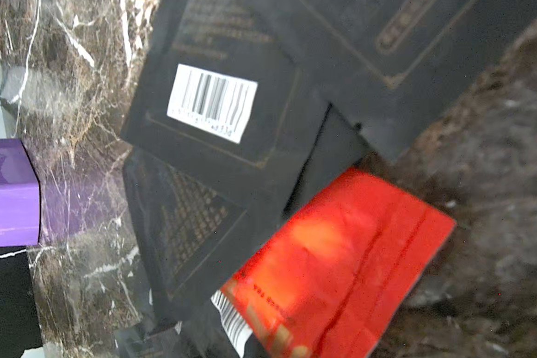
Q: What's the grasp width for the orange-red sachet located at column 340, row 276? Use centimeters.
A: Something like 3.7 cm.
